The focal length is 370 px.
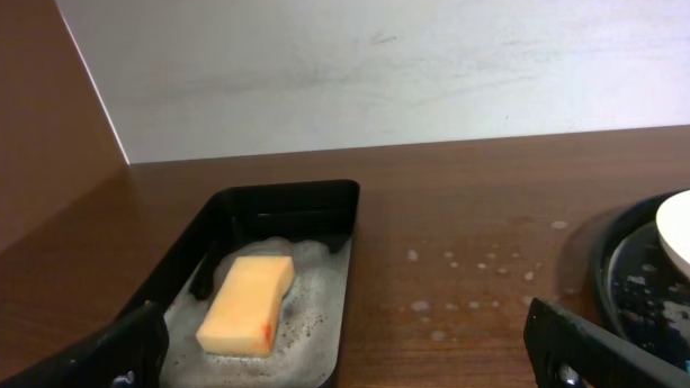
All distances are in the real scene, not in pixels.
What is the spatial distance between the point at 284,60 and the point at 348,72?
101 mm

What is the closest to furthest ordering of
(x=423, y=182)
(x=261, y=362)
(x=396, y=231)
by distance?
(x=261, y=362) < (x=396, y=231) < (x=423, y=182)

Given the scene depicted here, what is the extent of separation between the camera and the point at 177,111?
0.627 m

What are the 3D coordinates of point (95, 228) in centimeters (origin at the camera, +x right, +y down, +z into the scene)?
(-34.4, 4.8, 50.2)

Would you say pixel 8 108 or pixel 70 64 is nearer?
pixel 8 108

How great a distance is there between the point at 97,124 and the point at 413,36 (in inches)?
21.67

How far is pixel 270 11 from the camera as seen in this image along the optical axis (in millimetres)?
532

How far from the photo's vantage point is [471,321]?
11.48 inches

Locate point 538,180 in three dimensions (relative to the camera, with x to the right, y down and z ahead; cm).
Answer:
(24.6, -1.7, 46.0)

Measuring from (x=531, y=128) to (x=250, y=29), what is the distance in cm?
46.0

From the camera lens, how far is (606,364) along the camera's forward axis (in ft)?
0.219

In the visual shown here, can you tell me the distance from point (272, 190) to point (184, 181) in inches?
9.44

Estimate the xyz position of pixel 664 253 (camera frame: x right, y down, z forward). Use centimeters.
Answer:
(28.2, 5.3, 31.6)

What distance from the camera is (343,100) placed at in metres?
0.582

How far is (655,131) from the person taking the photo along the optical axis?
1.750 feet

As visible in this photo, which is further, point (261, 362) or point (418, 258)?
point (418, 258)

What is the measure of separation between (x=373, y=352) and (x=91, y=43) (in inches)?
25.42

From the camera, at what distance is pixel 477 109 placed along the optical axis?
565 mm

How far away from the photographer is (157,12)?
553 millimetres

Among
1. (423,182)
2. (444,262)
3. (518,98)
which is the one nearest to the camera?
(444,262)

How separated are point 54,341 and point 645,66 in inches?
30.66

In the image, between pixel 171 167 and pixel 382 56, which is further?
pixel 171 167

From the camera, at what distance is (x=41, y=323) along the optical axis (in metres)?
0.356
